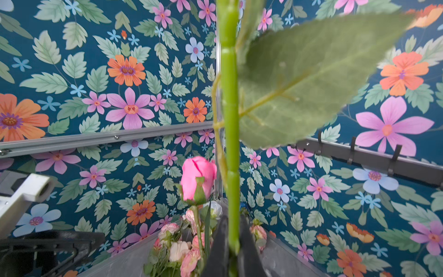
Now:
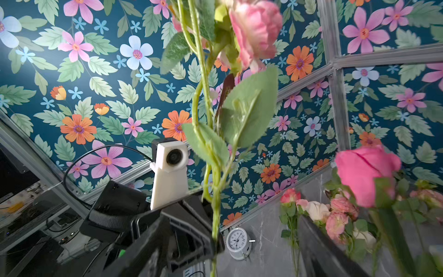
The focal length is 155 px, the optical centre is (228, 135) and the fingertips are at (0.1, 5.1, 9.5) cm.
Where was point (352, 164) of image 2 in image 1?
[188, 167]
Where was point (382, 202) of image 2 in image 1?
[199, 196]
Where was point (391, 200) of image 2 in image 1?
[205, 196]
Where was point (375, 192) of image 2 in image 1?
[195, 188]
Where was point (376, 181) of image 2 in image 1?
[197, 179]
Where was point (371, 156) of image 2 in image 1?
[201, 163]
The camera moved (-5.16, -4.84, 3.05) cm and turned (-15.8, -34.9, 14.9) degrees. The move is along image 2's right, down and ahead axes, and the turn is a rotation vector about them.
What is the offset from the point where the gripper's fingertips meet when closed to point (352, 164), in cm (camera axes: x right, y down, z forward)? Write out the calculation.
In image 1: (188, 167)
Lens distortion: small
Corrected for the turn = (188, 167) rotated by (15.8, 34.9, -14.9) degrees = (289, 120)
Shift in x = 289 - 352 = -63 px
Pixels from centre = 289 - 228 = 61 px
Depth = (focal length * move right - pixels from centre * move ahead) / shift = (155 * (-5.16) - 61 * 3.05) / (-63) = (-799.8 - 186.05) / (-63) = -985.85 / (-63) = 15.6 cm
Right of the camera: about 12.4 cm
Down from the camera: about 2.7 cm
Offset = (right, down, depth) - fingertips = (12.4, 2.7, 15.6) - (0.1, 5.1, 9.5) = (12.3, -2.4, 6.1) cm
Between the fingers? no
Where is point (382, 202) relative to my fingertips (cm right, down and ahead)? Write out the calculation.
In image 1: (199, 196)
Lens distortion: small
Corrected for the turn = (199, 196) rotated by (15.8, 34.9, -14.9) degrees = (308, 146)
Shift in x = 308 - 382 = -74 px
Pixels from centre = 308 - 228 = 80 px
Depth = (focal length * move right - pixels from centre * move ahead) / shift = (155 * (-5.16) - 80 * 3.05) / (-74) = (-799.8 - 244) / (-74) = -1043.8 / (-74) = 14.1 cm
Right of the camera: about 14.0 cm
Down from the camera: about 5.7 cm
Offset = (right, down, depth) - fingertips = (14.0, 5.7, 14.1) - (0.1, 5.1, 9.5) = (13.9, 0.6, 4.6) cm
Between the fingers? no
